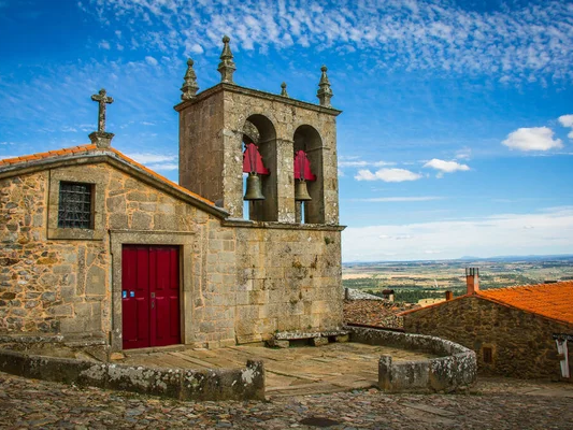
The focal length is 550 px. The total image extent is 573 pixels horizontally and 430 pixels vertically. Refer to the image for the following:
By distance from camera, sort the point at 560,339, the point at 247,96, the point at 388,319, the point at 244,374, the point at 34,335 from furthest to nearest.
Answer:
the point at 388,319 → the point at 560,339 → the point at 247,96 → the point at 34,335 → the point at 244,374

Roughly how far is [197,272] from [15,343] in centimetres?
364

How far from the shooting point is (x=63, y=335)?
31.8ft

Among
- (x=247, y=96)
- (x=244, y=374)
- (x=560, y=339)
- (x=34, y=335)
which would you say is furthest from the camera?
(x=560, y=339)

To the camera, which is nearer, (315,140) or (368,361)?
(368,361)

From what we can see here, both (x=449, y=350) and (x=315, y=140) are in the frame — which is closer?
(x=449, y=350)

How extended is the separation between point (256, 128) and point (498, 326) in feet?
32.9

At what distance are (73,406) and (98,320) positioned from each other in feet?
13.9

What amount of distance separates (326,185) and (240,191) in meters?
2.63

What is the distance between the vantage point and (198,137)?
13.0 metres

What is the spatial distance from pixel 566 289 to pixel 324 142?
13.4 meters

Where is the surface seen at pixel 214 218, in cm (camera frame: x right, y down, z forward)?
(-155, 8, 1178)

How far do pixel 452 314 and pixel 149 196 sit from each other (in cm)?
1217

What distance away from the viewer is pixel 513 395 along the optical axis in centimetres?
1053

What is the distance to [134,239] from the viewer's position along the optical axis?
10686 mm

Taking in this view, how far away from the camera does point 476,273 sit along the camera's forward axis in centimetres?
2064

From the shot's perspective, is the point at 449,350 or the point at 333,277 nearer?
the point at 449,350

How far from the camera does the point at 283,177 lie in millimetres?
13086

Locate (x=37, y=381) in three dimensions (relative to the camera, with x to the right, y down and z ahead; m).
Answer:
(-3.21, 2.13, 7.06)

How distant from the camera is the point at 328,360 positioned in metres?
10.9

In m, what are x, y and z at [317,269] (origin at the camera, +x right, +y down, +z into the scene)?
(0.75, 1.31, 13.27)

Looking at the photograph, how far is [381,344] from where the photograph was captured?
12872 mm

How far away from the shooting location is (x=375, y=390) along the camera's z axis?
8.21 m
